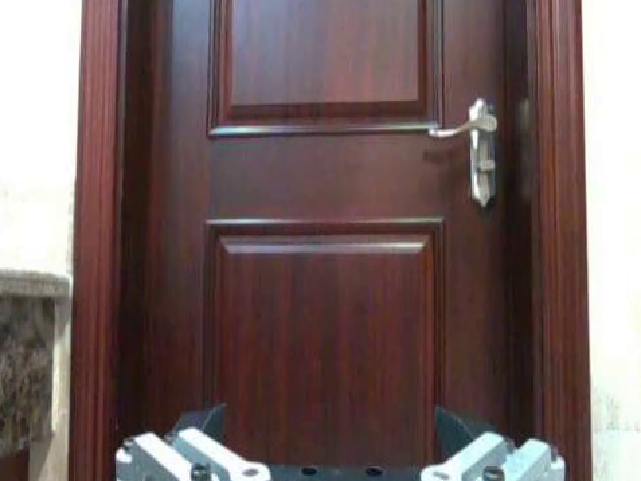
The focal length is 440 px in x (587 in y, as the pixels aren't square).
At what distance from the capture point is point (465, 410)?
0.769 metres

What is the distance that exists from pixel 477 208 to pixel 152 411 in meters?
0.660

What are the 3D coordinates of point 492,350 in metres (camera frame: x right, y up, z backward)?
(0.305, -0.147, -0.777)

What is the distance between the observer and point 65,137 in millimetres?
753

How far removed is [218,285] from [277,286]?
112 mm

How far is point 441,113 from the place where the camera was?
82.4 centimetres

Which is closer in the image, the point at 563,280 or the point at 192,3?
the point at 563,280

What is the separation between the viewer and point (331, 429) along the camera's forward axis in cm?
78.4

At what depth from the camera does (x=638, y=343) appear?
667 mm

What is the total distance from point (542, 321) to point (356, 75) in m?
0.456

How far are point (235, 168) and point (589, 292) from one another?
2.027ft

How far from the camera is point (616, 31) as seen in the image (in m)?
0.721

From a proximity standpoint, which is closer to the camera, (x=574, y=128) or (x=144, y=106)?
(x=574, y=128)

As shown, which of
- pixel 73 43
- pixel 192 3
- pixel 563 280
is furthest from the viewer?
pixel 192 3

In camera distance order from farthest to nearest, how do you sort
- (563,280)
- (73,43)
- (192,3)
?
(192,3), (73,43), (563,280)

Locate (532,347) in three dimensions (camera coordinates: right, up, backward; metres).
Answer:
(0.333, -0.126, -0.686)

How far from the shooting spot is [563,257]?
2.209 ft

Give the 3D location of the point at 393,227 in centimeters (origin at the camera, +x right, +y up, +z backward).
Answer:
(13.3, 1.6, -80.9)

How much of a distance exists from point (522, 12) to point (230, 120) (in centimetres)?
53.4

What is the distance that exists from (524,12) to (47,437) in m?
0.953

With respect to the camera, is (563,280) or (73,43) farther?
(73,43)

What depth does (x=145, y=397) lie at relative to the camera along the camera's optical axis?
799 millimetres

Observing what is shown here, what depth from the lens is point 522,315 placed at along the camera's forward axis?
0.723 metres
